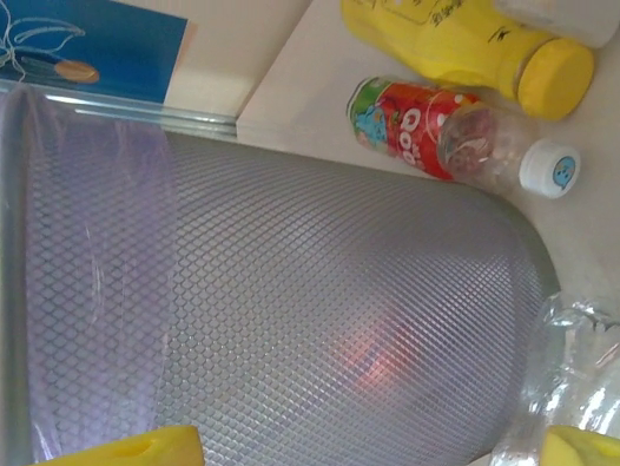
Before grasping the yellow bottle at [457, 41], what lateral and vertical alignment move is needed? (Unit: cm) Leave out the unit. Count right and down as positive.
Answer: (+5.3, -7.8)
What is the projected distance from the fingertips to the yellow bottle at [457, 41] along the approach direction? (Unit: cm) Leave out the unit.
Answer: 25.0
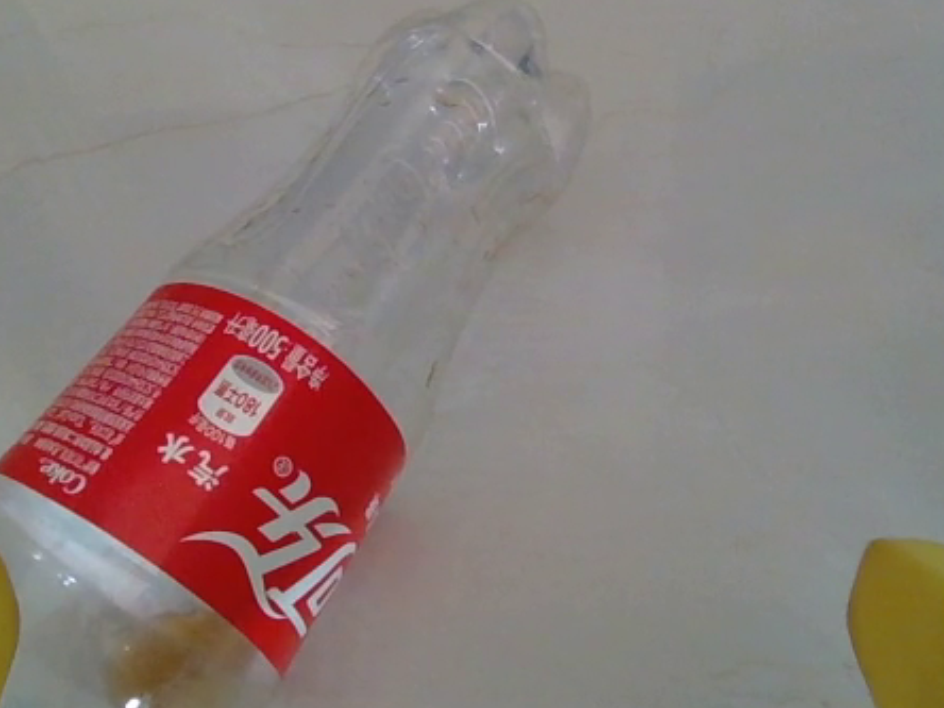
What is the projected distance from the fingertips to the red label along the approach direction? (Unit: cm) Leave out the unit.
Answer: 3.9
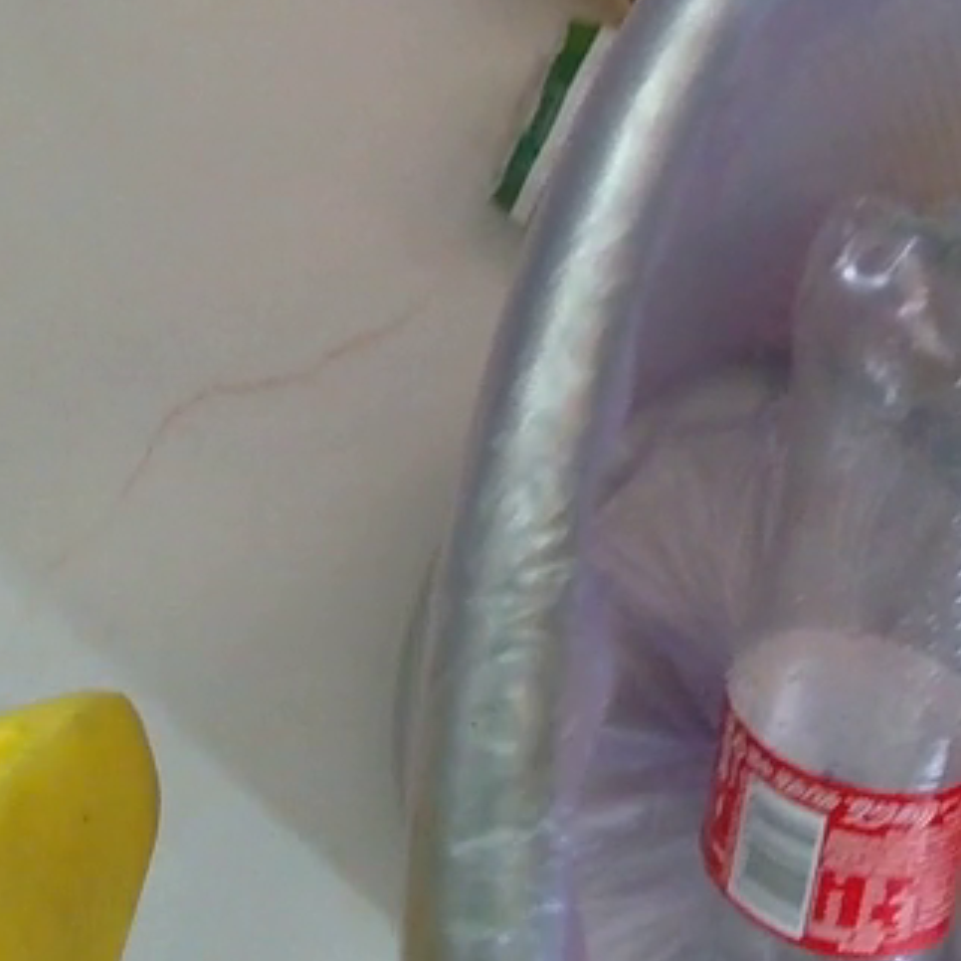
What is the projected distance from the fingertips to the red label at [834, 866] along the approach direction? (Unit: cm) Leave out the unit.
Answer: 9.8
